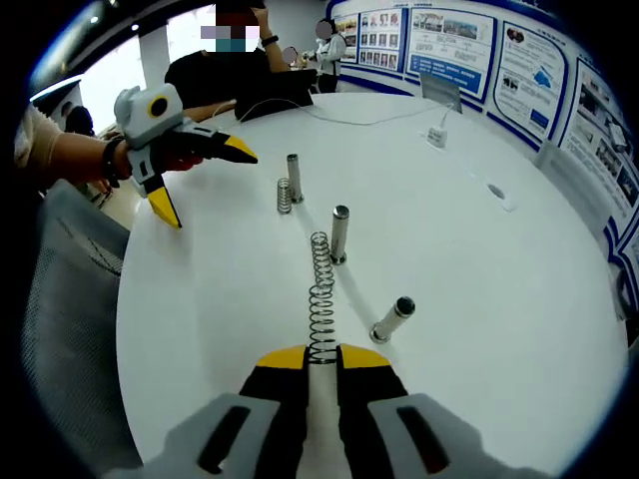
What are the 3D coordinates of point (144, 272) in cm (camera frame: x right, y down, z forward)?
(-20.5, 3.1, 17.5)

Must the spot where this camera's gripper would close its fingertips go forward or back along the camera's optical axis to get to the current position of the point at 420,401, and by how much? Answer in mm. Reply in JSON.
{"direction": "back", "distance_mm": 77}

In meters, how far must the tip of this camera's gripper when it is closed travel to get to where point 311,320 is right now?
0.033

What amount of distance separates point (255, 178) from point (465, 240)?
0.285 metres

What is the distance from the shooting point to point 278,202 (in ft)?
0.779

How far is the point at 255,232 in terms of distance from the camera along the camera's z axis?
211 mm

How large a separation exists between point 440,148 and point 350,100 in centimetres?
39.0

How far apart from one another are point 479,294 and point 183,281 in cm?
29.4

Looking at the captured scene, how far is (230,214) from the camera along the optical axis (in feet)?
0.750

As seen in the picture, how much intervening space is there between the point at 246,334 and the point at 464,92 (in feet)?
8.288

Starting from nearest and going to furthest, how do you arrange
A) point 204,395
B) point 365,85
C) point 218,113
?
point 204,395 → point 218,113 → point 365,85

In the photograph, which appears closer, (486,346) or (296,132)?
(486,346)

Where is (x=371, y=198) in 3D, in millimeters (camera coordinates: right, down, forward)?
(59, -58, 246)

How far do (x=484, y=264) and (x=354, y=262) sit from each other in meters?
0.153

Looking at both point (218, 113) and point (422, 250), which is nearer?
point (422, 250)

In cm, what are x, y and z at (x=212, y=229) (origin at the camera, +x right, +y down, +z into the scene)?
(-12.6, -1.9, 21.5)

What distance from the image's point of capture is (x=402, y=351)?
0.138 m

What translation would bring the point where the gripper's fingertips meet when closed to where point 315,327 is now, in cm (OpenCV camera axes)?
(-1.0, 0.1, 2.6)

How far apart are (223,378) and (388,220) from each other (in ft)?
0.723

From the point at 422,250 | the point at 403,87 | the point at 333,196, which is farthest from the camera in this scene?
the point at 403,87

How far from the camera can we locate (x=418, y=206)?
240 mm

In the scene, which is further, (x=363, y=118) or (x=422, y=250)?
(x=363, y=118)

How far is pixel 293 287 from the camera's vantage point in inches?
6.81

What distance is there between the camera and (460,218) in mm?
231

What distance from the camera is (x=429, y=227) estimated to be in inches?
8.60

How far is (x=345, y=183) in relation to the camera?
10.39 inches

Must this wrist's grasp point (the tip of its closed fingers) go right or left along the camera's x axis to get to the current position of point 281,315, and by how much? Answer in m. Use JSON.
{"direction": "left", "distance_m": 0.037}
